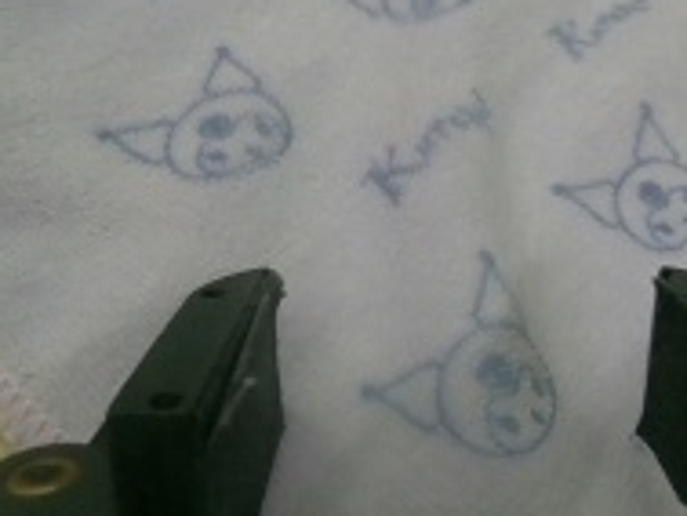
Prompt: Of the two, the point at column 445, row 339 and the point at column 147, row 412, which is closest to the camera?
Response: the point at column 147, row 412

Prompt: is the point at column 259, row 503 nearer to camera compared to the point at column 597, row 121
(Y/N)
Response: Y

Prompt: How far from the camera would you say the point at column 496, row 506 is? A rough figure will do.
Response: around 4 inches

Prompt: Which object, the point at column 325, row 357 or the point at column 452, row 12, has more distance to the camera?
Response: the point at column 452, row 12

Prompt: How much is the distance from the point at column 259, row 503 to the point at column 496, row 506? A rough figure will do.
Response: around 1 inch

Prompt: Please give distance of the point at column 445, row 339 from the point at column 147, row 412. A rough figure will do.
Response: around 2 inches

